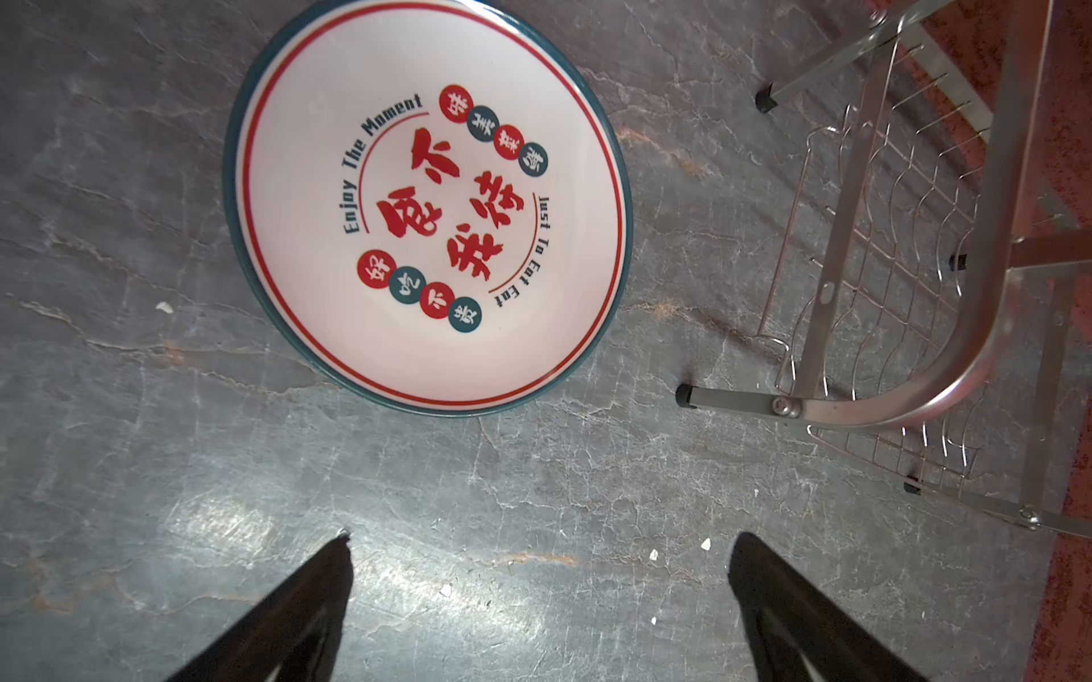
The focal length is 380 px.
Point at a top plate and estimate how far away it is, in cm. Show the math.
Location: (426, 186)
Edges: (225, 207), (630, 207)
Apparent size = 630 − 225 = 405 px
Real size ≈ 19.5 cm
Depth = focal length × real size ÷ apparent size = 380 × 19.5 ÷ 405 = 18.3 cm
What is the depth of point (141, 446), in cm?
16.6
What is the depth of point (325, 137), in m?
0.18
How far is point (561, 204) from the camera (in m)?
0.23
